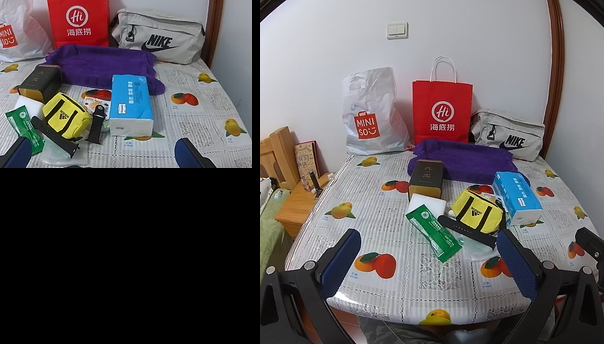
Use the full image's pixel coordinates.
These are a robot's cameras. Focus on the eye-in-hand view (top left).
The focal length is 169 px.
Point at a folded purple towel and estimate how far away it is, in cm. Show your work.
Location: (103, 68)
Edges: (45, 60), (155, 74)
Span in the image = √((155 − 45)² + (74 − 60)²) = 111 px
Real span ≈ 36.8 cm
Depth = focal length × real span / span in the image = 169 × 36.8 / 111 = 56.0 cm
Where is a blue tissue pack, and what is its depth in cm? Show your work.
Location: (131, 103)
Edges: (110, 105), (151, 106)
Span in the image = √((151 − 110)² + (106 − 105)²) = 41 px
Real span ≈ 8.6 cm
Depth = focal length × real span / span in the image = 169 × 8.6 / 41 = 35.4 cm
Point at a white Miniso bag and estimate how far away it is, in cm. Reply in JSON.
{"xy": [12, 27], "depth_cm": 52.7}
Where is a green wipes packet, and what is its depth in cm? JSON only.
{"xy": [25, 123], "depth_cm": 35.0}
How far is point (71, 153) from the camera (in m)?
0.294
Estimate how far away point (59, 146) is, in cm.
31.1
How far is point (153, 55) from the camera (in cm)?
57.6
